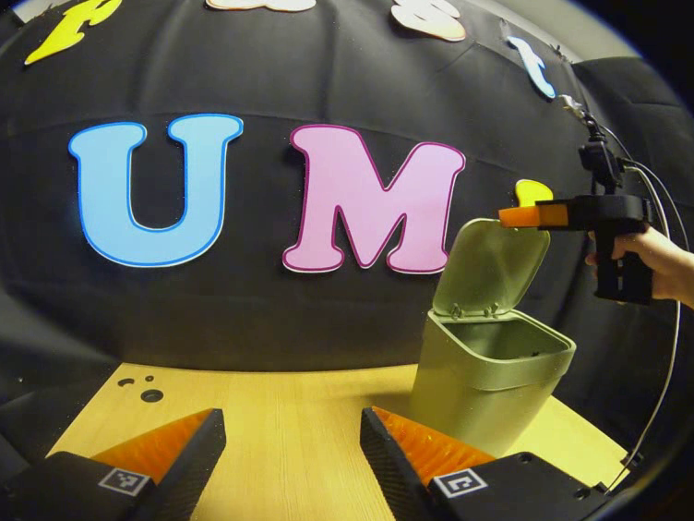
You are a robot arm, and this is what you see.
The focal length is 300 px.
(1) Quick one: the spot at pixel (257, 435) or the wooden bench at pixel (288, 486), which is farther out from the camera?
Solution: spot at pixel (257, 435)
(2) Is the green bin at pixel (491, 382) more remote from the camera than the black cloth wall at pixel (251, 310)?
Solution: no
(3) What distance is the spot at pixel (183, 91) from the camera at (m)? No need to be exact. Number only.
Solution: 0.37
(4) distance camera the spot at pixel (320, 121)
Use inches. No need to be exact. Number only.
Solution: 18
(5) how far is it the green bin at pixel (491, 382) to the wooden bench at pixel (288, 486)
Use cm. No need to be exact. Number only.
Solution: 34
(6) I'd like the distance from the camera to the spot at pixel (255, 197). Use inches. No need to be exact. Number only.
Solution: 19
